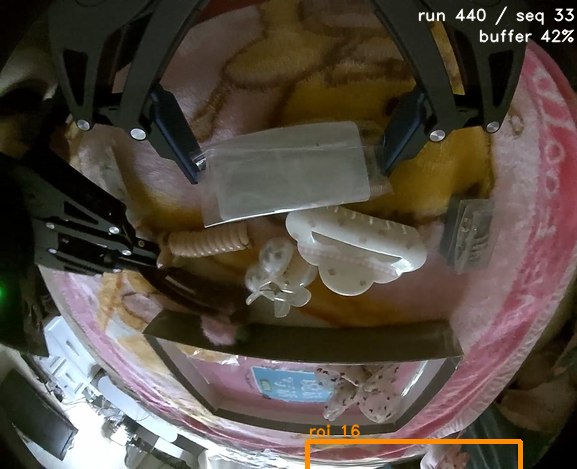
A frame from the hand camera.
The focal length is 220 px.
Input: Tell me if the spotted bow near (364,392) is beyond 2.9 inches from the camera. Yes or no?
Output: yes
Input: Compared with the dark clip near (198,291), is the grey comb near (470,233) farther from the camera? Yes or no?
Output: no
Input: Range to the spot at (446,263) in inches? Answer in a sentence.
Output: The spot at (446,263) lies at roughly 5 inches from the camera.
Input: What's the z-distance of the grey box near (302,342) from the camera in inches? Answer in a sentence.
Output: The depth at the grey box near (302,342) is 6 inches.
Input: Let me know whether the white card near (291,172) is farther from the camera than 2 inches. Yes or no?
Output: yes
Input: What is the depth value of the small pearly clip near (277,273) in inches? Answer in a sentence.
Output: The distance from the camera to the small pearly clip near (277,273) comes out to 5 inches.
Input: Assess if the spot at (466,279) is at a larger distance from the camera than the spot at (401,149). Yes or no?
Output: yes
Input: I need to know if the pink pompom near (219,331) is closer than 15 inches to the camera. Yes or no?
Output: yes
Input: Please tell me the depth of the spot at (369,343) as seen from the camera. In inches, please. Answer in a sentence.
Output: The spot at (369,343) sits 6 inches from the camera.
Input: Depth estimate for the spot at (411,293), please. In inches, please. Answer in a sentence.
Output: The spot at (411,293) is at a depth of 6 inches.
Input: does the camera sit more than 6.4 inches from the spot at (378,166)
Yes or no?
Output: no
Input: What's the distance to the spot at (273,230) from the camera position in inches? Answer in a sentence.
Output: The camera is separated from the spot at (273,230) by 5 inches.
